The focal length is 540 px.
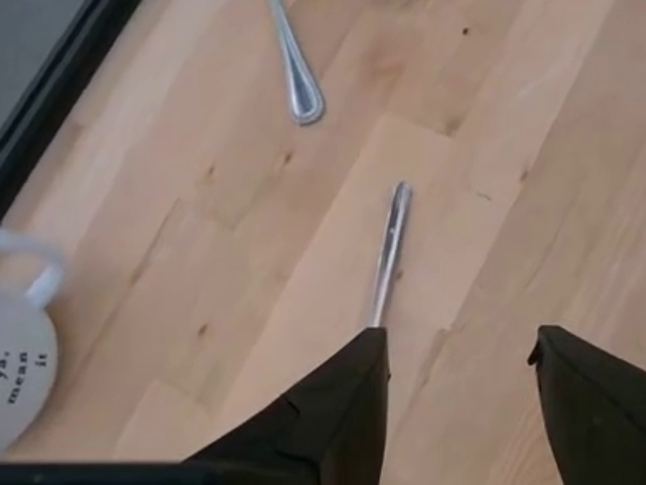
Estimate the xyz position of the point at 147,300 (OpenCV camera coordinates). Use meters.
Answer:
(-0.102, 0.035, 0.338)

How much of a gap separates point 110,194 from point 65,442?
0.497 feet

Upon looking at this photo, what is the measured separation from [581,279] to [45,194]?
34.2 cm

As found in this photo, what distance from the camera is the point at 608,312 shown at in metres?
0.24

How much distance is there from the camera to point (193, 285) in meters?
0.33

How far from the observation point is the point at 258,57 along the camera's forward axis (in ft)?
1.18

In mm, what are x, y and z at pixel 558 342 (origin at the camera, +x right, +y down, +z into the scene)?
(42, 18, 89)

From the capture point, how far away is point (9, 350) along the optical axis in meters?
0.31

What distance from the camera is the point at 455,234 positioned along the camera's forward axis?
0.925 ft

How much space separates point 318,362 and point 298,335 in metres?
0.02

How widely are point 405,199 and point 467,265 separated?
0.05 metres

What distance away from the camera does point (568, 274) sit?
25.5cm

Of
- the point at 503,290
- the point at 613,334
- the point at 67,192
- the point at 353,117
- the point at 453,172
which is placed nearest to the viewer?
the point at 613,334

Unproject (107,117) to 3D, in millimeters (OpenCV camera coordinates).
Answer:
(-141, -83, 390)

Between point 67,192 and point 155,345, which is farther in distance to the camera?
point 67,192

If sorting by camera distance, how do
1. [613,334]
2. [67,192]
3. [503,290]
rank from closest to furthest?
[613,334] < [503,290] < [67,192]

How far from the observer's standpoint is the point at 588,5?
29.0 centimetres

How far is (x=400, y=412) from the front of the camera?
267 millimetres

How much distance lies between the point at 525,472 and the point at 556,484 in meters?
0.01

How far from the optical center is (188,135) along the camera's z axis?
0.36 m

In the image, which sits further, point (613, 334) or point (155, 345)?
point (155, 345)

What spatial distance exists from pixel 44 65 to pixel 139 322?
191 millimetres

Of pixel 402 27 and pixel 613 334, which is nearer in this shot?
pixel 613 334
